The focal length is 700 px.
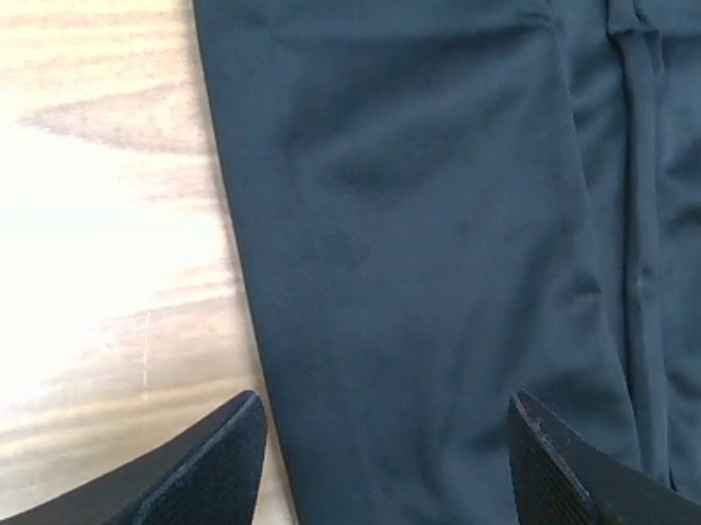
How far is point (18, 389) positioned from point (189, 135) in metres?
0.085

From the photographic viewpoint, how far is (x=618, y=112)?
0.257 meters

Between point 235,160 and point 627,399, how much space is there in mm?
157

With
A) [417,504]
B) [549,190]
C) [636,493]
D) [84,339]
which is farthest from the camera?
[549,190]

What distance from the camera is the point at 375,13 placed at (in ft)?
0.759

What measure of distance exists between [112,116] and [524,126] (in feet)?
0.434

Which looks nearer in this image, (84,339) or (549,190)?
(84,339)

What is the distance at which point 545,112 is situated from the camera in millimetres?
244

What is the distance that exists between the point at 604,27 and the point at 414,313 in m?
0.133

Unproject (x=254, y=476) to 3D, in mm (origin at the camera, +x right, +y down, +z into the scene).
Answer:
(-19, 43, 139)

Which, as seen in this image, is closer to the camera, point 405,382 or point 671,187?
point 405,382

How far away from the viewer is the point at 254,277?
211 millimetres

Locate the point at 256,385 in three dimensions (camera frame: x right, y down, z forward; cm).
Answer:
(-2.8, 3.7, 21.1)

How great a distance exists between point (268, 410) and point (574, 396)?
106 mm

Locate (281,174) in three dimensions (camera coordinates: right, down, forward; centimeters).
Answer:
(-2.1, -2.6, 21.7)

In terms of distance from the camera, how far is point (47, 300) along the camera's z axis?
19.7cm

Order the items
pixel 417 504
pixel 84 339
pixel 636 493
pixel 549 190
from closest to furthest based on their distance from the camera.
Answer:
pixel 636 493
pixel 84 339
pixel 417 504
pixel 549 190

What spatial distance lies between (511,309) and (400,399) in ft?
0.166

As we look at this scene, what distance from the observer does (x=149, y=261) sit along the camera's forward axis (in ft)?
0.675

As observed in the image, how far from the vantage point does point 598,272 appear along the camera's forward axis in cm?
24.5

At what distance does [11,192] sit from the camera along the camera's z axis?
0.197 m

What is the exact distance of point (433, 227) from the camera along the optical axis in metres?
0.231

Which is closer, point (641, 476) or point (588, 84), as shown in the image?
point (641, 476)
